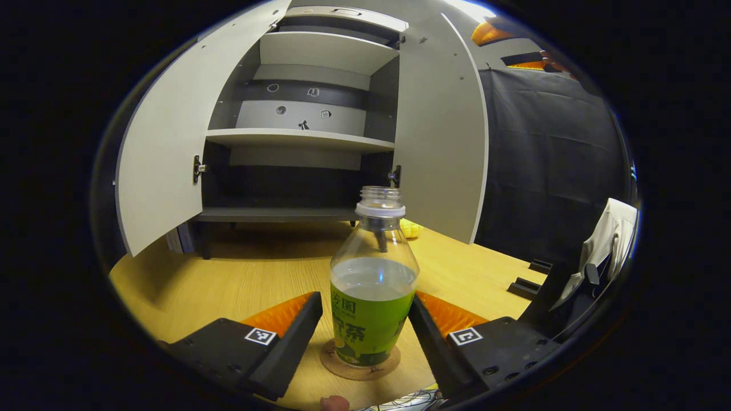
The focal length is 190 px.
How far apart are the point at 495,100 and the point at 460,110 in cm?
132.3

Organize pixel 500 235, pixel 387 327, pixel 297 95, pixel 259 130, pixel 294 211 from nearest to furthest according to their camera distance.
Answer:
pixel 387 327 < pixel 259 130 < pixel 294 211 < pixel 297 95 < pixel 500 235

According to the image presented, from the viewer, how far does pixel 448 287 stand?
0.34 m

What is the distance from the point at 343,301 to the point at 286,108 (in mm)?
712

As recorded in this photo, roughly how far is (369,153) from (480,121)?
0.40 m

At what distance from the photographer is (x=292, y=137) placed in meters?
0.37

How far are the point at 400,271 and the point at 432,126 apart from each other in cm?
35.1

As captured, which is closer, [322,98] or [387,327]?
[387,327]

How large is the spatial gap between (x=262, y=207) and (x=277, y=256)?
0.15m

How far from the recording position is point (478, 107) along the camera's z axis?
22.3 cm

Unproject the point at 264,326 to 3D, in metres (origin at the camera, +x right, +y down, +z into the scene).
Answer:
(-0.062, 0.083, 0.078)

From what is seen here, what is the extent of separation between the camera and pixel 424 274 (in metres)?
0.40

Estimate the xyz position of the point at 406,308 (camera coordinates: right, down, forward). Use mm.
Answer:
(32, 85, 115)

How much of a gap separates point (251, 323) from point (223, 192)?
21.87 inches

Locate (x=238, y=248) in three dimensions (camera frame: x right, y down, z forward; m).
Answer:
(-0.353, 0.129, 0.416)

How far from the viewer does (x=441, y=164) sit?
1.058 ft

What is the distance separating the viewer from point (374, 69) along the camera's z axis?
1.853 ft

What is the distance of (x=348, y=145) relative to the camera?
1.552 ft

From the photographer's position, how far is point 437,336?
72 mm

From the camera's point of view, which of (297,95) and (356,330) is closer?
(356,330)

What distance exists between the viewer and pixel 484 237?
1110mm

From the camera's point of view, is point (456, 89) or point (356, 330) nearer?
point (356, 330)

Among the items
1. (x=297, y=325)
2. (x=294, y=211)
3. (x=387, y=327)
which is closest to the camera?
(x=297, y=325)
